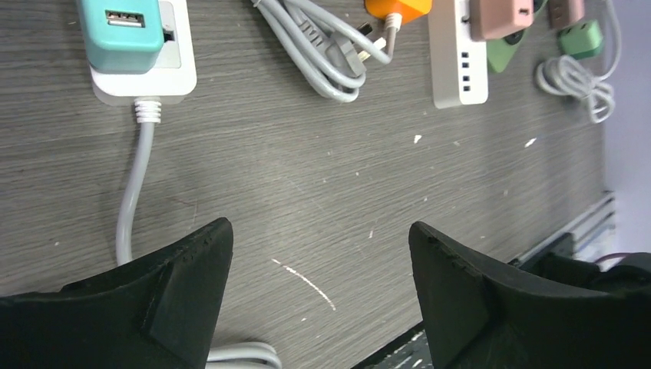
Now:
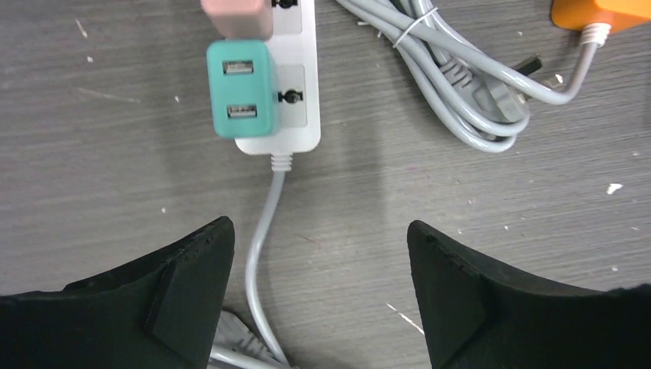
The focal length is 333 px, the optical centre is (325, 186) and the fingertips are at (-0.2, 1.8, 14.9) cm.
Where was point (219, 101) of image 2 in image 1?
[96, 4]
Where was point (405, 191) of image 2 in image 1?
[275, 145]
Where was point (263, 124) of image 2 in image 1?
[152, 38]
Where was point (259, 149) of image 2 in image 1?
[125, 90]
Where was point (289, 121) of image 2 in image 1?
[161, 61]
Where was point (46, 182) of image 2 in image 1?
out of view
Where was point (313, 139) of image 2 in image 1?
[189, 82]
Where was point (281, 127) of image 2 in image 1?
[151, 67]
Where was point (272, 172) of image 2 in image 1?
[139, 125]
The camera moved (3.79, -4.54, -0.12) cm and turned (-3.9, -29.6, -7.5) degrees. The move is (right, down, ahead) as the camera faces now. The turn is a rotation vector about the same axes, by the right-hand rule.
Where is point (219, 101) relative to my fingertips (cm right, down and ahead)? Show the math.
Same point in image 1: (96, 4)
Lens distortion: small
Without the rotation = (96, 4) rotated by (3.9, 29.6, 7.5) degrees = (314, -8)
Disparity in y = -8 - 101 = -109 px
Pixels from centre = -8 - 186 = -194 px
Depth = (focal length * move down - pixels from centre * move ahead) / disparity = (333 * (-4.54) - (-194) * (-0.12)) / (-109) = (-1511.82 - 23.28) / (-109) = -1535.1 / (-109) = 14.1 cm
Right of the camera = (x - centre x) * depth / focal length = (219 - 325) * 14.1 / 333 = -4.5 cm
Down from the camera = (y - centre y) * depth / focal length = (101 - 186) * 14.1 / 333 = -3.6 cm
From the fingertips = (right, down, depth) - fingertips = (-4.5, -3.6, 14.1) - (-0.2, 1.8, 14.9) = (-4.3, -5.4, -0.8) cm
Would the fingertips close on that exact spot? no
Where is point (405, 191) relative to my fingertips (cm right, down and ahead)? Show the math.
Same point in image 1: (275, 145)
Lens distortion: small
Without the rotation = (275, 145) rotated by (3.9, 29.6, 7.5) degrees = (461, 123)
Disparity in y = 123 - 191 = -68 px
Pixels from centre = 123 - 186 = -63 px
Depth = (focal length * move down - pixels from centre * move ahead) / disparity = (333 * (-4.54) - (-63) * (-0.12)) / (-68) = (-1511.82 - 7.56) / (-68) = -1519.38 / (-68) = 22.3 cm
Right of the camera = (x - centre x) * depth / focal length = (405 - 325) * 22.3 / 333 = 5.4 cm
Down from the camera = (y - centre y) * depth / focal length = (191 - 186) * 22.3 / 333 = 0.3 cm
From the fingertips = (right, down, depth) - fingertips = (5.4, 0.3, 22.3) - (-0.2, 1.8, 14.9) = (5.6, -1.5, 7.4) cm
Would the fingertips close on that exact spot? no
